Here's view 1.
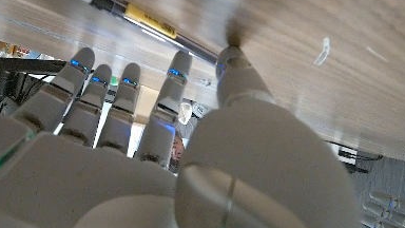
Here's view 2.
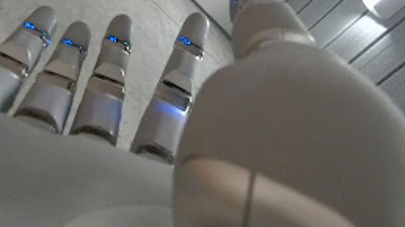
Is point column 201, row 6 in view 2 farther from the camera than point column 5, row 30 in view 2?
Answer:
Yep.
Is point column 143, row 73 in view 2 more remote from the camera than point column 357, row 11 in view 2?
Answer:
Nope.
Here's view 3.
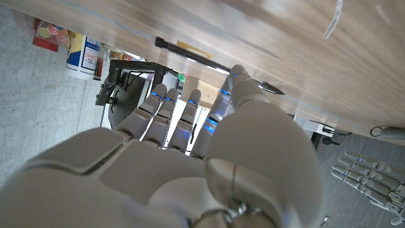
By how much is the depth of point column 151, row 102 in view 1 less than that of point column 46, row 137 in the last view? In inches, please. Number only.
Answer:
9.3
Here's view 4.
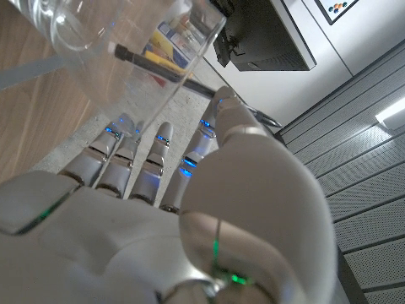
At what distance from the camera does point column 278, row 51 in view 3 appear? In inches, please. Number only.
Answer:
5.8
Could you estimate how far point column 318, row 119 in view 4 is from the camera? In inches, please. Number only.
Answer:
84.1
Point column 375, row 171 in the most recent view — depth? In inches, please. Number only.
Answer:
58.4
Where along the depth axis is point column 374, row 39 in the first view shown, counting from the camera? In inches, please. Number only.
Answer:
4.4
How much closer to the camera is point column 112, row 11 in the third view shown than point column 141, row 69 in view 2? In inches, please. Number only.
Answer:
32.0
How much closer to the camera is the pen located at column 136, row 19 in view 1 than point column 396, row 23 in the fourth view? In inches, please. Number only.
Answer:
70.0
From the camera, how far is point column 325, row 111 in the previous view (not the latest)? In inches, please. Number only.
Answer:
15.0
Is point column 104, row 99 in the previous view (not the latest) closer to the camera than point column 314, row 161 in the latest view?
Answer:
Yep.
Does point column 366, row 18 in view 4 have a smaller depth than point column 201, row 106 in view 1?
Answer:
Nope.
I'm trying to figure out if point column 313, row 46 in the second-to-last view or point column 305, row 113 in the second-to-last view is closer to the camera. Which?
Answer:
point column 313, row 46 in the second-to-last view
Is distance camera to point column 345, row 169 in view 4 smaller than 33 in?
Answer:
Nope.
